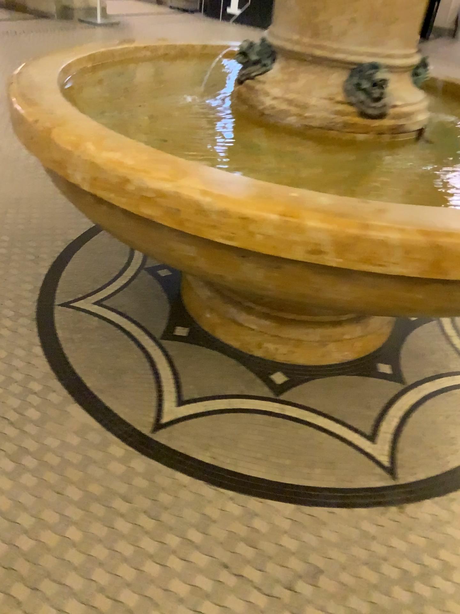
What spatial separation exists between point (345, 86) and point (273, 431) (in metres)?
1.01

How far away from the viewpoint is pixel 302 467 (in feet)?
4.62

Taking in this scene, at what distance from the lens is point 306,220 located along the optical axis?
90cm

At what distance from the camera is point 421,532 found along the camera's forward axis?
129 centimetres

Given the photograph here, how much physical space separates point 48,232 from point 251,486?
1.54 metres

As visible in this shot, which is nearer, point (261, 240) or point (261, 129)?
point (261, 240)

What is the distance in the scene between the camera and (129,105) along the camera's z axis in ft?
5.49

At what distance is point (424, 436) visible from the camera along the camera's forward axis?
1556mm

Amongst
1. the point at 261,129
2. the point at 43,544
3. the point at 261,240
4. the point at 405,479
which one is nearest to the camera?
the point at 261,240

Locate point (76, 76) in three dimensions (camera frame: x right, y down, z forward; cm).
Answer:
(-54, -79, 178)

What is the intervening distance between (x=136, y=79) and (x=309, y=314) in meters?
1.08

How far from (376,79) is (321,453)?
1071mm

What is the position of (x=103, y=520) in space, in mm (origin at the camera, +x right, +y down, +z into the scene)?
(-303, 528, 1217)

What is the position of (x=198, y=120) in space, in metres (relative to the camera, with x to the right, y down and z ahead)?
(-0.10, -0.58, 1.63)

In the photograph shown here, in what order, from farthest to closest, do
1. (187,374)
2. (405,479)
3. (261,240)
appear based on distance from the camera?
(187,374)
(405,479)
(261,240)

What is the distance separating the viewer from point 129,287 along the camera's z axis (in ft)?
6.64

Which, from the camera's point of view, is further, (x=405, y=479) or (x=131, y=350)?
(x=131, y=350)

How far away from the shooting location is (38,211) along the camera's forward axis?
97.2 inches

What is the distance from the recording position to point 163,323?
1.86 metres

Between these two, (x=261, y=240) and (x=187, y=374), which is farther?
(x=187, y=374)

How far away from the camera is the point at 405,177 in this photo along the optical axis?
1.44m

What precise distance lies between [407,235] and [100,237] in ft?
5.65

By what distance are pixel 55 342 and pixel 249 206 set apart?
3.45 ft
